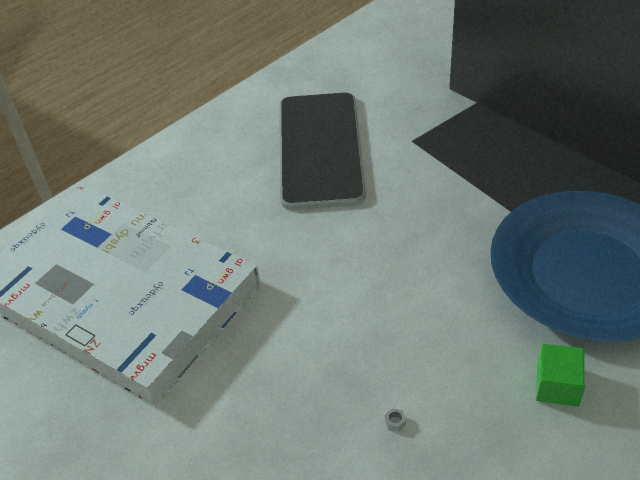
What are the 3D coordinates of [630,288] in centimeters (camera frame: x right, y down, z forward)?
(23.2, 3.6, 61.4)

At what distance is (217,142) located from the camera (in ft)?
2.52

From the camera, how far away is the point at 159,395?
0.58 meters

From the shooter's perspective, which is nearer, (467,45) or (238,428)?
(238,428)

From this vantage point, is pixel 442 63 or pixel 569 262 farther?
pixel 442 63

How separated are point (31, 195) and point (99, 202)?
4.841ft

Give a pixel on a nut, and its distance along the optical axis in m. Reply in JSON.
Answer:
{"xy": [395, 414], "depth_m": 0.556}

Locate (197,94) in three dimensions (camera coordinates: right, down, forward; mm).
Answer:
(-343, -407, 2301)

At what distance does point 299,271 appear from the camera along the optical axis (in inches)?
25.72

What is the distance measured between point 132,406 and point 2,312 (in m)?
0.14

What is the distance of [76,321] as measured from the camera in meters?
0.60

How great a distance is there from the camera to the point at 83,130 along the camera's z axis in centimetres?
222.4

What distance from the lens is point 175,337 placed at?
58.5 cm

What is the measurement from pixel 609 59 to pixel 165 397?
42.7cm

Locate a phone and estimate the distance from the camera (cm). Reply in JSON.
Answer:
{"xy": [320, 152], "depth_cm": 73.7}

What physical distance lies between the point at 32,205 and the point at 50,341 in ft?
4.96

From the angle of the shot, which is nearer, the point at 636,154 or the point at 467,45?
the point at 636,154

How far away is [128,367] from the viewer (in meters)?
0.57

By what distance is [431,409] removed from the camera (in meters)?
0.56
